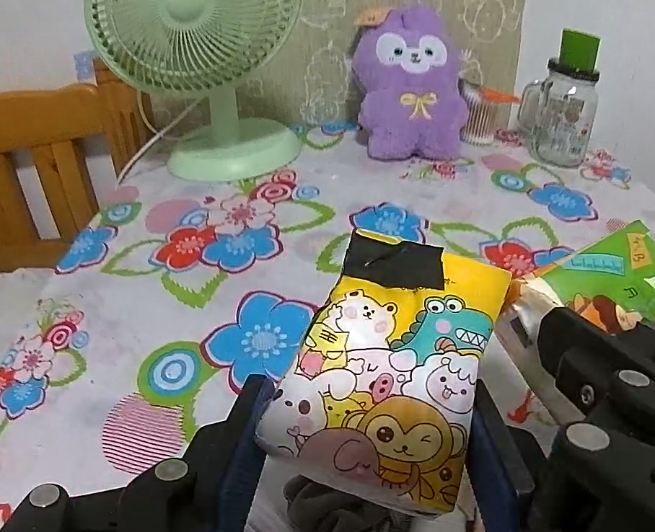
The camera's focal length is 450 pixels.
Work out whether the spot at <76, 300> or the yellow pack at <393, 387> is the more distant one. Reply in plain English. Between the spot at <76, 300> and the yellow pack at <393, 387>, the more distant from the lens is the spot at <76, 300>.
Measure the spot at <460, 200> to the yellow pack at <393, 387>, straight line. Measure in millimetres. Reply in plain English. As the crow flies, the spot at <460, 200> to the yellow pack at <393, 387> is 387 mm.
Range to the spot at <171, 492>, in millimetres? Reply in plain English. The spot at <171, 492> lies at roughly 69 mm from the camera.
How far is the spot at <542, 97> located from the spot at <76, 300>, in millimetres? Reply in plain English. The direct distance between the spot at <542, 97> and the spot at <76, 300> works out to 581 mm.
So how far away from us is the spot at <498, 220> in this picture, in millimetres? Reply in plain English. Looking through the camera, the spot at <498, 220> is about 422 mm away.
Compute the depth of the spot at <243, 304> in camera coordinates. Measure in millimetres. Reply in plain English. The estimated depth of the spot at <243, 304> from the camera is 334 mm.
